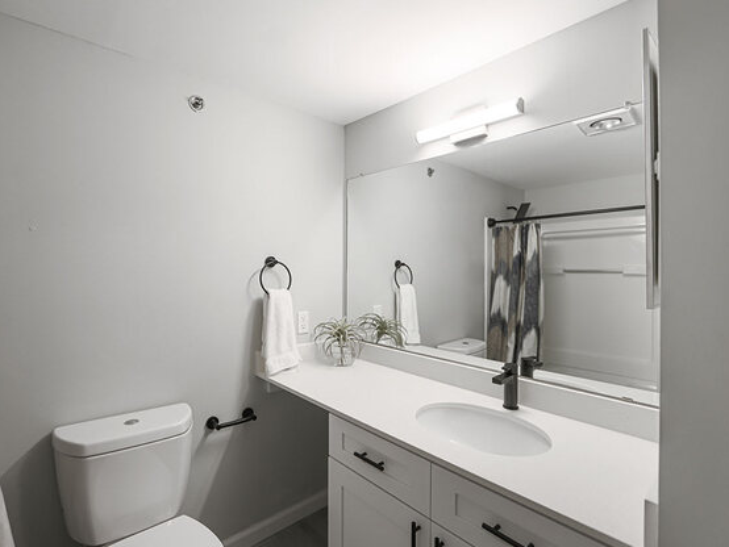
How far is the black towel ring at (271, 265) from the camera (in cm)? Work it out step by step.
Edges: (269, 255), (269, 294)
True size ≈ 19.9 cm
Size in the image = 294 − 255 = 39 px
Focal length ≈ 370 px
Depth = focal length × true size / size in the image = 370 × 19.9 / 39 = 188.8 cm
